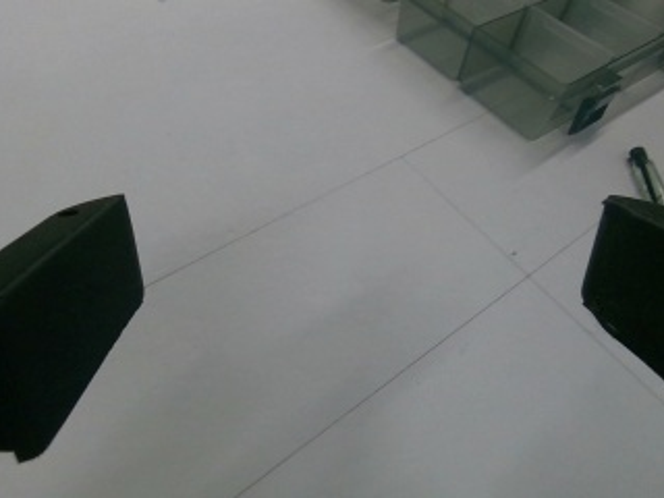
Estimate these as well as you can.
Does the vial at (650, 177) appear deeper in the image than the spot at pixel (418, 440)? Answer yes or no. yes
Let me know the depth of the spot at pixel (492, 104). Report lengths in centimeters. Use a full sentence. The spot at pixel (492, 104) has a depth from the camera of 27.5 cm.
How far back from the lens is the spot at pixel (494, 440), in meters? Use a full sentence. The range from the camera to the spot at pixel (494, 440) is 0.171 m.
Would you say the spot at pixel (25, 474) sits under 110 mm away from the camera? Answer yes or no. no
